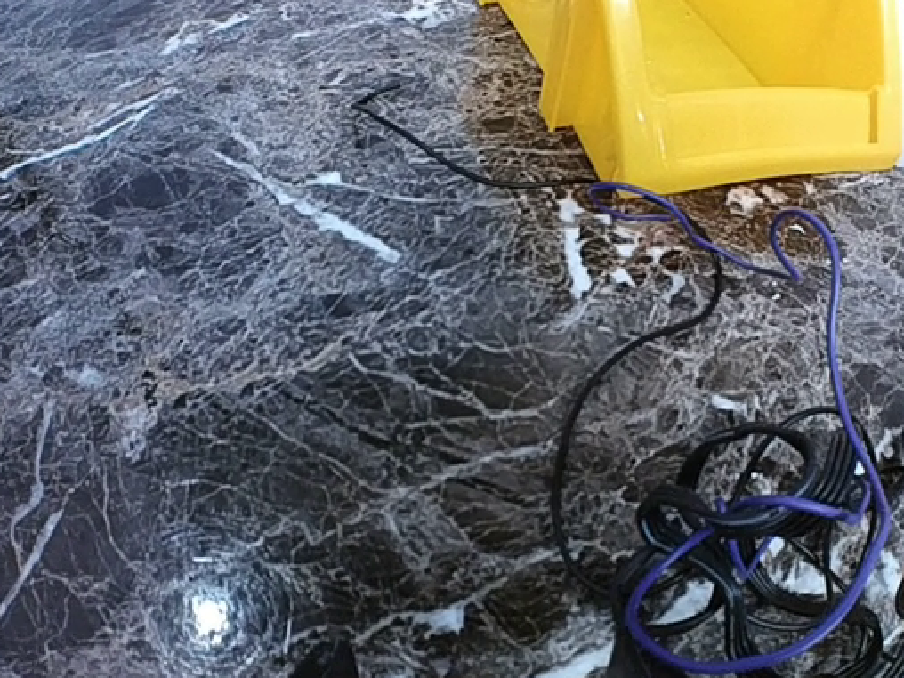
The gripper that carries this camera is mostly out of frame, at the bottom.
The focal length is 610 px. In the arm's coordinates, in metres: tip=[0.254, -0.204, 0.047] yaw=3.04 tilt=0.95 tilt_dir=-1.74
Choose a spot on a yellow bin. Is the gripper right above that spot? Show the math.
Yellow bin: at (693, 47)
Where the gripper would land: (470, 667)
Gap right in the image ≈ 0.103 m
Gap up in the image ≈ 0.237 m
Image right, in the arm's axes = (cos(yaw), sin(yaw)) = (cos(3.04), sin(3.04)) = (-0.995, 0.101)
Image up, in the arm's axes = (-sin(yaw), cos(yaw)) = (-0.101, -0.995)
Move = gap right × image right + gap up × image up = 0.103 × (-0.995, 0.101) + 0.237 × (-0.101, -0.995) = (-0.126, -0.225) m
New position = tip + move = (0.254, -0.204) + (-0.126, -0.225) = (0.128, -0.429) m
Distance to move = √((-0.126)² + (-0.225)²) = 0.258 m
Lined up (within 0.02 m)? 0.258 ≥ 0.02, so no
